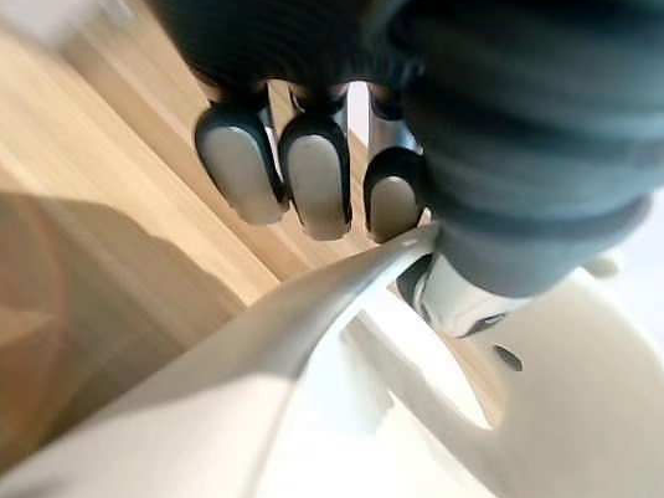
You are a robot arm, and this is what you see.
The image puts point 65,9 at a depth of 0.13 m.
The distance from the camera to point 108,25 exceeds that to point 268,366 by 0.07 m.
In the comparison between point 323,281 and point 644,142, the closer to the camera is point 644,142.
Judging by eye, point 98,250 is 0.09 m from the camera.
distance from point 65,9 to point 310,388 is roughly 0.15 m
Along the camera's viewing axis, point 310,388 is 0.10 m out.
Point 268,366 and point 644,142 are 0.07 m apart.
